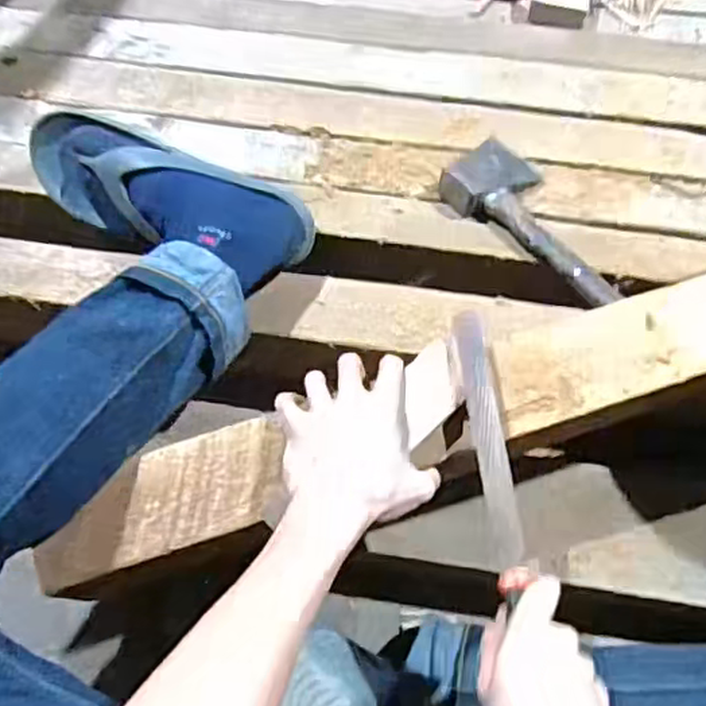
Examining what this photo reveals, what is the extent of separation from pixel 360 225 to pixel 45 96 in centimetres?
40.6

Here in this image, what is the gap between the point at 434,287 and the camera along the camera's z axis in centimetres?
78.9

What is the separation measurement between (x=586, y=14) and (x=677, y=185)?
49.5 centimetres

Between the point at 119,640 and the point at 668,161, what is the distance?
0.770 meters

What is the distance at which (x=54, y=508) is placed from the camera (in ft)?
1.734

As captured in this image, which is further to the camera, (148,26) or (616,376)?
(148,26)

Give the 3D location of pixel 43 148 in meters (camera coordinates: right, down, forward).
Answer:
(-0.298, -0.197, 0.748)

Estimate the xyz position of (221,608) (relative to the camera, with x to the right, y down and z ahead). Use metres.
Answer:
(-0.070, 0.137, 0.403)

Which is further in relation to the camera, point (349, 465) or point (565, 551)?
point (565, 551)

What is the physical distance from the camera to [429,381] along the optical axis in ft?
1.879

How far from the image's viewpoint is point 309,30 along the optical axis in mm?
1006

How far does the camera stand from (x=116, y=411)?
21.58 inches

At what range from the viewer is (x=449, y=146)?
853mm

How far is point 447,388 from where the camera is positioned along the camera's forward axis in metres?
0.573

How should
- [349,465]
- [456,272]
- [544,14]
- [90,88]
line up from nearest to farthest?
[349,465], [456,272], [90,88], [544,14]

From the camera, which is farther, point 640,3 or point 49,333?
point 640,3

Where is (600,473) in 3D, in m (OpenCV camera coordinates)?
(0.230, 0.112, 0.683)

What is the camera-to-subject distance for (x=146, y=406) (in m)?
0.582

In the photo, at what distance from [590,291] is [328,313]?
26.0 centimetres

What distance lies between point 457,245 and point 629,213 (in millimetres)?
206

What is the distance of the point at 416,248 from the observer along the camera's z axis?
79.4 cm

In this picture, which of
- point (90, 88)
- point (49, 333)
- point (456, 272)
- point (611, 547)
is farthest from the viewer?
point (90, 88)

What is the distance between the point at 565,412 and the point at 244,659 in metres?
0.325
